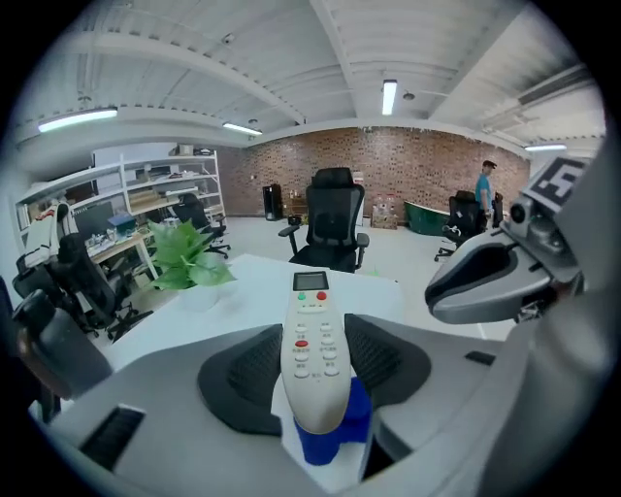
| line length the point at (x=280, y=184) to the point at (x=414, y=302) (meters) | 4.32 |
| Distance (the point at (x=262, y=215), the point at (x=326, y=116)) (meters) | 3.60 |
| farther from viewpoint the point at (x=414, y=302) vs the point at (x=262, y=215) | point at (x=262, y=215) |
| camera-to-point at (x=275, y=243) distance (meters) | 2.75 |
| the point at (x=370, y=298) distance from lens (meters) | 0.35 |
